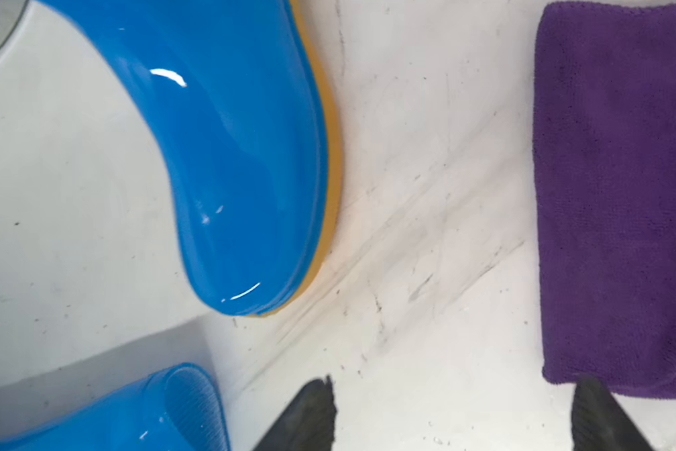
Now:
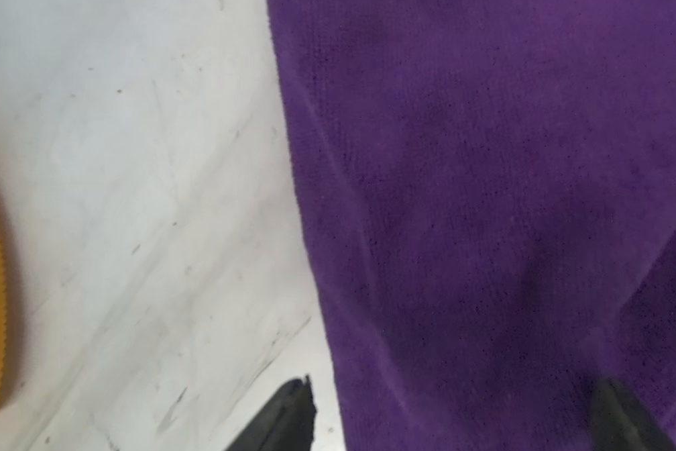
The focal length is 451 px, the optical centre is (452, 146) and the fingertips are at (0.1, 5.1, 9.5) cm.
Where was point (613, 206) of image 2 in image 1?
out of view
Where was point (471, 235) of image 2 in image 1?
[667, 178]
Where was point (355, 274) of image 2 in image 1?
[579, 201]
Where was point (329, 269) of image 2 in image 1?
[556, 199]
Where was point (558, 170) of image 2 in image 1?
out of view
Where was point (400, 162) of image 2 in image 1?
[623, 132]
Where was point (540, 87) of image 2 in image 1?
out of view
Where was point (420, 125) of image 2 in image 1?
[637, 112]
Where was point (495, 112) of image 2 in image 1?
out of view
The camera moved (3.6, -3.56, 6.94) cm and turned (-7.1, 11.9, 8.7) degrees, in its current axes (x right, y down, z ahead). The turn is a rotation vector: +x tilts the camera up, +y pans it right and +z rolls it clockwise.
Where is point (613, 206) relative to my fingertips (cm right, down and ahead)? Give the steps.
In image 1: out of view, so can't triangulate
Estimated depth: about 9.6 cm
Right of the camera = (x - centre x) * depth / focal length = (613 - 452) * 9.6 / 451 = 3.4 cm
Down from the camera = (y - centre y) * depth / focal length = (206 - 146) * 9.6 / 451 = 1.3 cm
Offset = (right, down, depth) - fingertips = (3.4, 1.3, 9.6) - (0.1, 5.1, 9.5) = (3.3, -3.8, 0.1) cm
Is that point where the fingertips would close? no
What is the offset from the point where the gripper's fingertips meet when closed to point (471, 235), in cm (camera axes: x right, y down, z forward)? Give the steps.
In image 1: (667, 178)
Lens distortion: small
Corrected for the turn = (667, 178) rotated by (7.1, -11.9, -8.7) degrees = (560, 98)
Parallax in y = 98 - 235 = -137 px
Pixels from centre = 98 - 146 = -48 px
Depth = (focal length * move down - pixels from centre * move ahead) / parallax = (451 * (-3.56) - (-48) * 6.94) / (-137) = (-1605.56 - (-333.12)) / (-137) = -1272.44 / (-137) = 9.3 cm
Right of the camera = (x - centre x) * depth / focal length = (471 - 452) * 9.3 / 451 = 0.4 cm
Down from the camera = (y - centre y) * depth / focal length = (235 - 146) * 9.3 / 451 = 1.8 cm
Offset = (right, down, depth) - fingertips = (0.4, 1.8, 9.3) - (0.1, 5.1, 9.5) = (0.3, -3.3, -0.2) cm
Is that point where the fingertips would close? no
